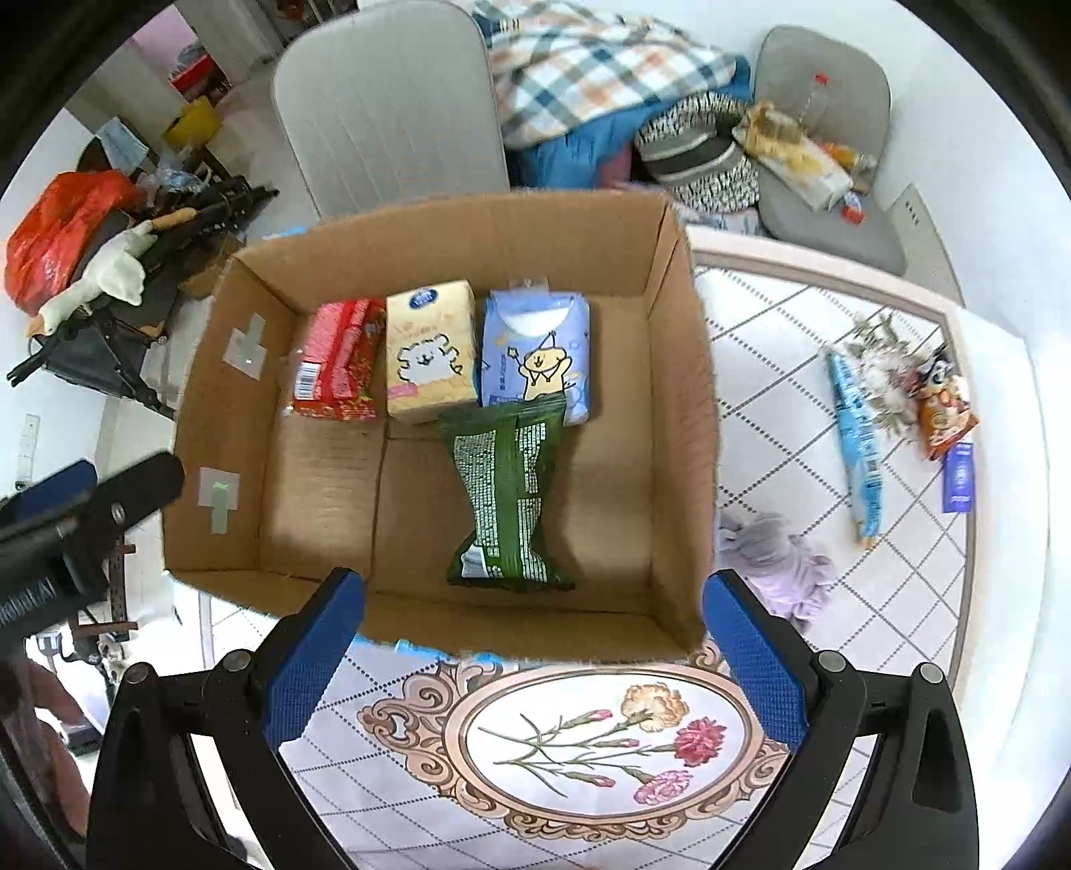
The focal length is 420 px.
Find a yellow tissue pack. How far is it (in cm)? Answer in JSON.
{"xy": [427, 348], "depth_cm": 27.3}
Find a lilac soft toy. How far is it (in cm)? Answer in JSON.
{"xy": [780, 558], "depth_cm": 23.4}
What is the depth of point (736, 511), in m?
0.28
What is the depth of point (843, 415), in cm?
27.2
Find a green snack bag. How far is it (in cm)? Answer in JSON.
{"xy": [505, 496], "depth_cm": 23.8}
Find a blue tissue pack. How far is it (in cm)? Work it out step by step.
Location: (538, 353)
Edge pixels: (479, 349), (590, 358)
Span in pixels = √((590 − 479)² + (358 − 349)²) = 111 px
Actual span ≈ 7.6 cm
Distance from the camera = focal length × actual span / span in pixels = 420 × 7.6 / 111 = 28.8 cm
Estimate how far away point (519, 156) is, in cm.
70.0
